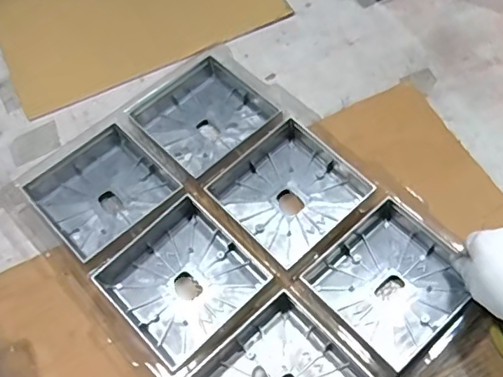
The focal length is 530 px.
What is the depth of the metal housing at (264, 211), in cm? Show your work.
Opposite edges: (248, 233), (334, 153)
True span ≈ 13.0 cm
Span in pixels = sqrt((334 - 248)^2 + (233 - 153)^2) = 117 px
Depth = focal length * true span / span in pixels = 530 * 13.0 / 117 = 58.9 cm
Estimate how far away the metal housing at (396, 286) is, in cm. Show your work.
Opposite edges: (347, 235), (446, 330)
True span ≈ 13.9 cm
Span in pixels = sqrt((446 - 347)^2 + (330 - 235)^2) = 137 px
Depth = focal length * true span / span in pixels = 530 * 13.9 / 137 = 53.8 cm
